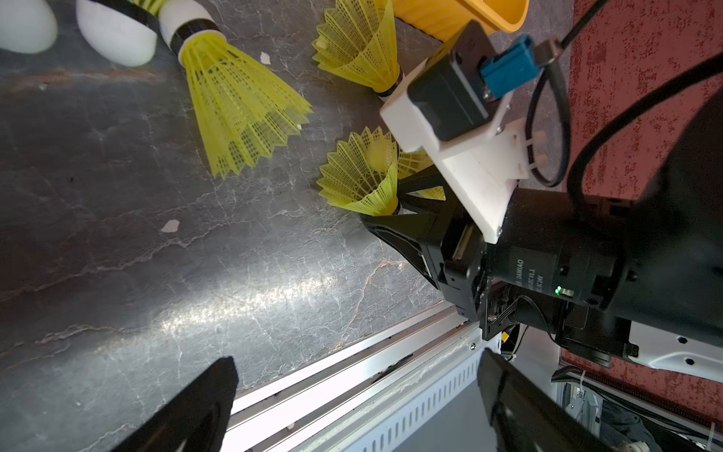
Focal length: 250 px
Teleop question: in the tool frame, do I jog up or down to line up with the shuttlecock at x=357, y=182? The gripper should go up.
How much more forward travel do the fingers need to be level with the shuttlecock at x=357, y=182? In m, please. Looks like 0.138 m.
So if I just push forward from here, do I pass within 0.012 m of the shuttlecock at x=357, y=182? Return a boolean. False
